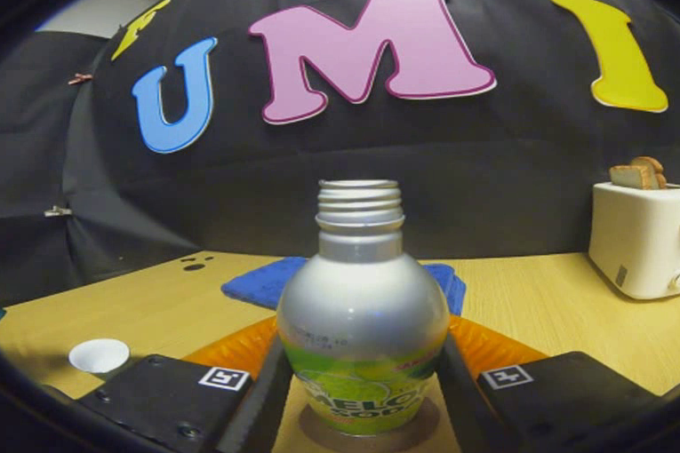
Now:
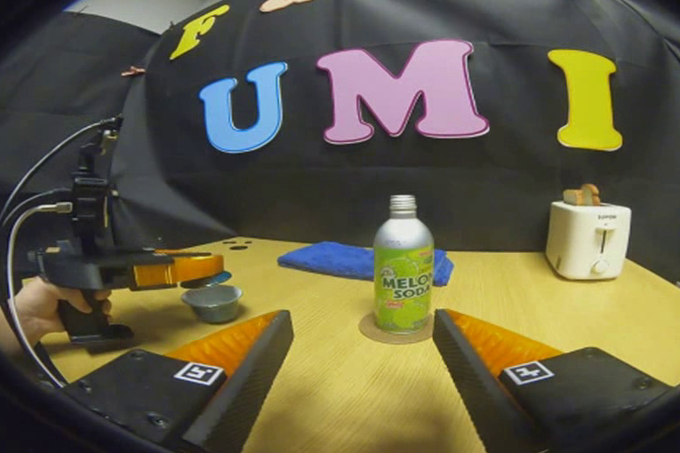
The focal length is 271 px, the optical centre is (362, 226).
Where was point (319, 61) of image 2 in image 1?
[252, 28]
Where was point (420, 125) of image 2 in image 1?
[393, 85]
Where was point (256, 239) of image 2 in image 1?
[220, 253]
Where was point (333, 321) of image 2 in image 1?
hidden
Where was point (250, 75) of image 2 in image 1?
[178, 59]
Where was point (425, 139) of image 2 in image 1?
[403, 103]
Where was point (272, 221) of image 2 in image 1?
[226, 233]
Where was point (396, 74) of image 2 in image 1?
[349, 24]
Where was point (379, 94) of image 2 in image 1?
[329, 52]
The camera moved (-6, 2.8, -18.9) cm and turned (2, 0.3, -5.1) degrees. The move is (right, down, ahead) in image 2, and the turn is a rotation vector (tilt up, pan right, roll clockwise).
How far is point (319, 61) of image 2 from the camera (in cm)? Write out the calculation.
In image 1: (252, 28)
Lens distortion: too large to triangulate
Depth by eye ≈ 52.1 cm
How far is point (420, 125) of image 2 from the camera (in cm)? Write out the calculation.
In image 1: (393, 85)
Lens distortion: too large to triangulate
Depth by eye ≈ 53.3 cm
